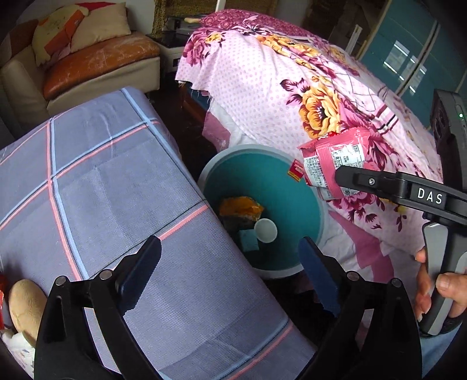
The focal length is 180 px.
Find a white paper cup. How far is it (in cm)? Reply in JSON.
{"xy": [265, 227], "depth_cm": 40.9}
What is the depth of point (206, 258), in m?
0.17
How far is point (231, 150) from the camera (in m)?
0.31
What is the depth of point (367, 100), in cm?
29.1
